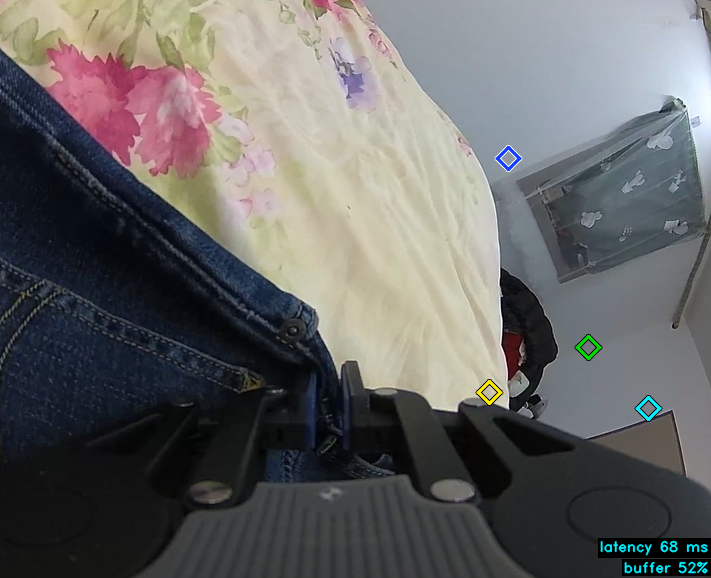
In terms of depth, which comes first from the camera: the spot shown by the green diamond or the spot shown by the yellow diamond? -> Between the spot shown by the green diamond and the spot shown by the yellow diamond, the one that comes first in depth is the spot shown by the yellow diamond.
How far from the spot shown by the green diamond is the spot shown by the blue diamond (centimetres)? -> The estimated distance from the spot shown by the green diamond to the spot shown by the blue diamond is 168.6cm.
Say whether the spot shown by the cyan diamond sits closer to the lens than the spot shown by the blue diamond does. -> nope
